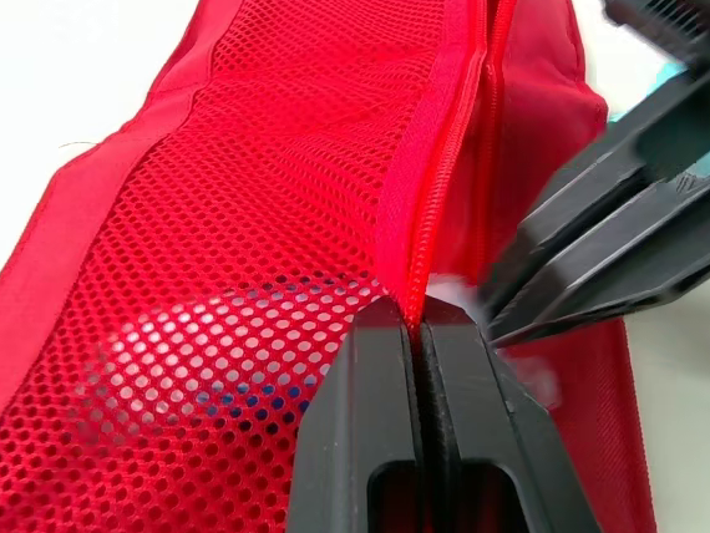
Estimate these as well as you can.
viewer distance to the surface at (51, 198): 176 mm
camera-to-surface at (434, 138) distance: 116 mm
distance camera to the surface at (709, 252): 89 mm
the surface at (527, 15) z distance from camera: 168 mm
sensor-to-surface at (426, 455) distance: 66 mm
